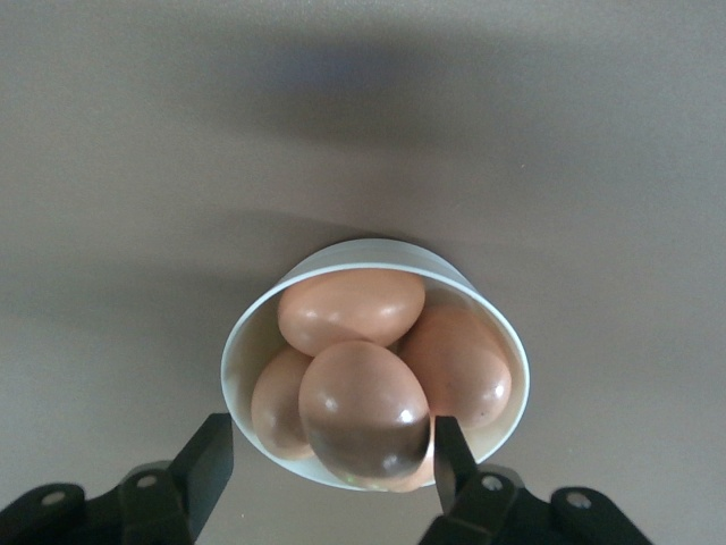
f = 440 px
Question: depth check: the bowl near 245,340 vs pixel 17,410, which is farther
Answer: pixel 17,410

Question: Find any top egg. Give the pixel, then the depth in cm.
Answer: 363,409, 13 cm

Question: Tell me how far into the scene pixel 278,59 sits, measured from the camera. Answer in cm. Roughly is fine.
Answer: 15 cm

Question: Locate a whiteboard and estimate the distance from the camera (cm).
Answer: I can't see the whiteboard here.

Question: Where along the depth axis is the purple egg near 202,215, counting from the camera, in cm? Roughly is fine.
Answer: I can't see the purple egg here.

